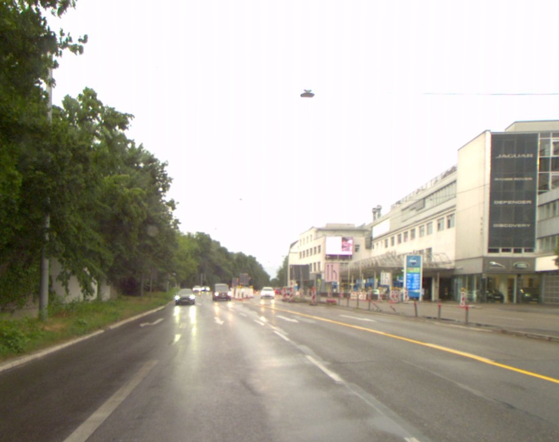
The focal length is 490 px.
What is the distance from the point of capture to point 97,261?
2666 centimetres

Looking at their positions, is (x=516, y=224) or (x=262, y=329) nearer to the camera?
(x=262, y=329)

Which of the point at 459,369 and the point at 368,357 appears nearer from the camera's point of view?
the point at 459,369

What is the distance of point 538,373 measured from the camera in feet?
30.1

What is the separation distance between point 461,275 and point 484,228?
868 centimetres

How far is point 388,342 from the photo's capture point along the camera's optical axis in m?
13.8

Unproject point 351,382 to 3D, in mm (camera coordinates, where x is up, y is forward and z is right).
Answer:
(-2772, 8258, 1183)

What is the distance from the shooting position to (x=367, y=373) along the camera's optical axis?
360 inches

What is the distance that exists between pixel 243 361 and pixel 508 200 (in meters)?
54.1

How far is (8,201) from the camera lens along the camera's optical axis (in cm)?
1377

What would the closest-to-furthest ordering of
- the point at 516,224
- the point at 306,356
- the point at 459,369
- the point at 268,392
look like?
1. the point at 268,392
2. the point at 459,369
3. the point at 306,356
4. the point at 516,224

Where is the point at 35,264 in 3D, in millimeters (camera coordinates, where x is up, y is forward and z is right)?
(-1689, 18511, -9832)

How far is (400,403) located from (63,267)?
22777mm

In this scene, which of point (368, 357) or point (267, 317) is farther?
point (267, 317)

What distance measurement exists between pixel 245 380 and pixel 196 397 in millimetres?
1470

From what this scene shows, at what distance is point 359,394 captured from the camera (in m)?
7.34

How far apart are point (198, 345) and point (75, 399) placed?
21.6ft

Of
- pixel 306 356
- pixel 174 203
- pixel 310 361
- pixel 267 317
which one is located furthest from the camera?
pixel 174 203

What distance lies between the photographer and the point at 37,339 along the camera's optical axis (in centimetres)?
1270

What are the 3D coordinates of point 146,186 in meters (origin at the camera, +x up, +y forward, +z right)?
(2.38, 34.54, -9.63)

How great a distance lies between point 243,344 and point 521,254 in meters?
51.2

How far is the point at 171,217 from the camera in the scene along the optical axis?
4257 cm

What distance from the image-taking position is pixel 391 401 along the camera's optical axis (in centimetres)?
693
